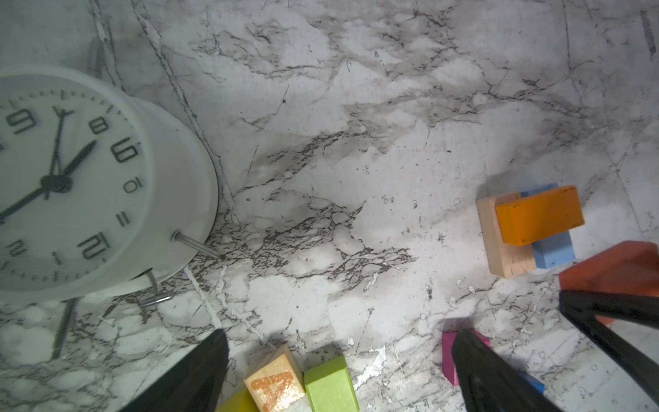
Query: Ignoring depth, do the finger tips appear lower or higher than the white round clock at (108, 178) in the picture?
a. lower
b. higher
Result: a
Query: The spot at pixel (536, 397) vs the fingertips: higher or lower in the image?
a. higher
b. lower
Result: b
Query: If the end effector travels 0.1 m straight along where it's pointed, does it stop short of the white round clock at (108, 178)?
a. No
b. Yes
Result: a
